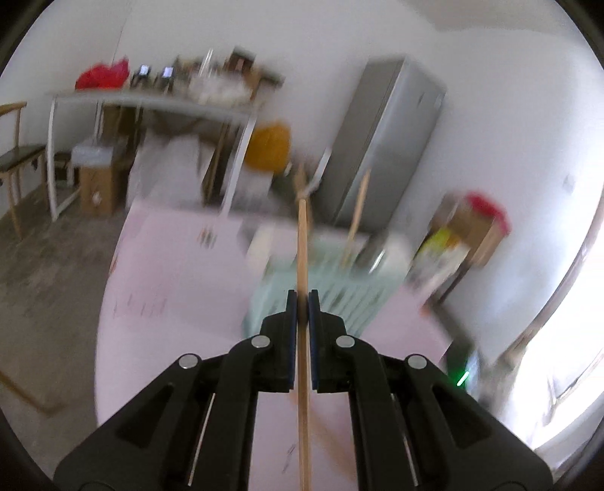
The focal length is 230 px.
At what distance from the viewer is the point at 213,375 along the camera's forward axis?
61mm

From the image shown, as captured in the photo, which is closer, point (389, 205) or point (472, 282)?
point (472, 282)

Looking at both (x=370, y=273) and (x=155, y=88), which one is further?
(x=155, y=88)

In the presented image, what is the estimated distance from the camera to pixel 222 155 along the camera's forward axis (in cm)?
157.1

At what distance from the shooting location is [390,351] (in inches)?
13.86

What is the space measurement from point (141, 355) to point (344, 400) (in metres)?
0.26

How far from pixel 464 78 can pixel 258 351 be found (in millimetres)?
2551

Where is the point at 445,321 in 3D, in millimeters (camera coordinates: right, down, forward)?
(1013, 579, 1357)

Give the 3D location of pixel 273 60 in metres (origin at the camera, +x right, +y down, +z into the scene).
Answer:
(-0.270, -1.598, 1.591)

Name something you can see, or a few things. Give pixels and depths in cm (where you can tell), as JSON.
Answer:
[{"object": "cluttered side table", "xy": [150, 106]}, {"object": "mint green holder", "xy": [332, 291], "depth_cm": 26.4}, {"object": "grey fridge", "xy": [380, 150], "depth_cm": 174.5}, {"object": "wooden chopstick", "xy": [302, 245], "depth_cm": 15.2}]

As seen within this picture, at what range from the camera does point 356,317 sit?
31.3 centimetres

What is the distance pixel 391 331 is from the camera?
40.1cm

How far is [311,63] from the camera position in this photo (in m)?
1.68

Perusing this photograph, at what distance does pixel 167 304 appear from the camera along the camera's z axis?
27.6cm

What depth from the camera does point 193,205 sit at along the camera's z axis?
1408 millimetres

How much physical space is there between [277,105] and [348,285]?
205.4 cm

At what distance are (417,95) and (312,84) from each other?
0.96 metres

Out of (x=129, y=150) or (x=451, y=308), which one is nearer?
(x=129, y=150)
